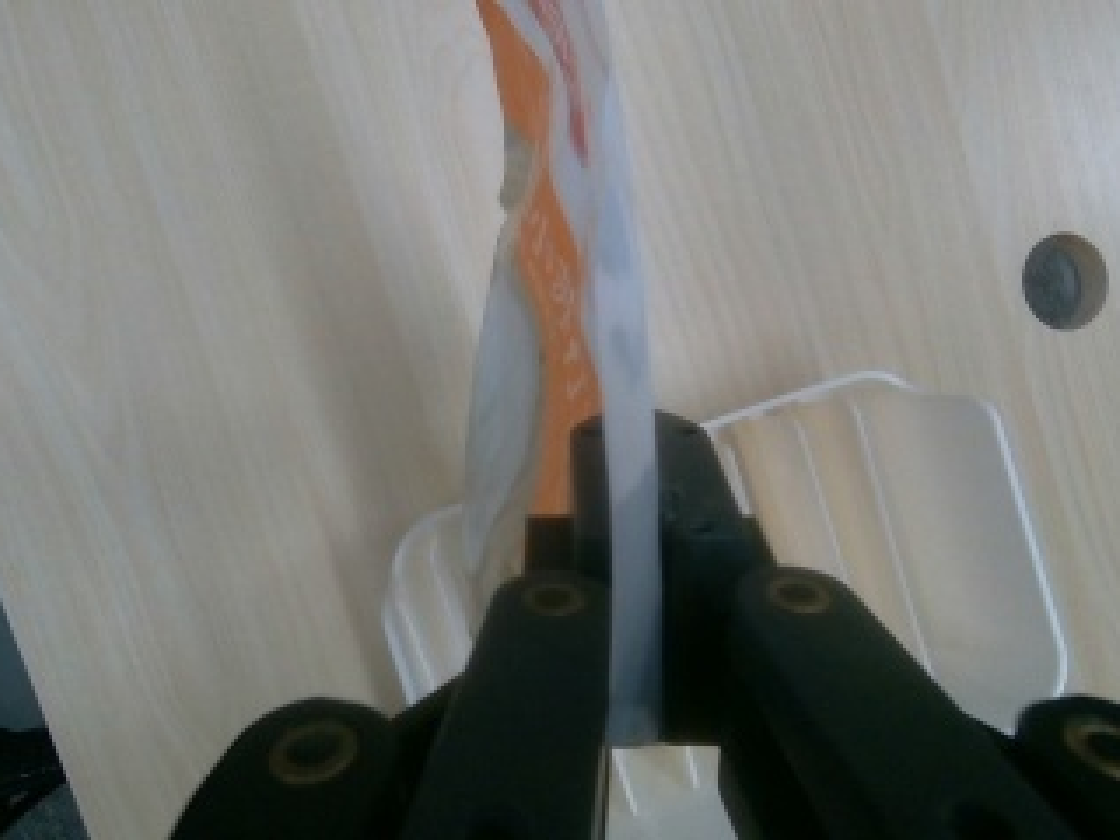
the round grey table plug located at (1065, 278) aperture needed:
4.8cm
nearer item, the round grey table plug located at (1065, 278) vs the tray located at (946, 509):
the tray
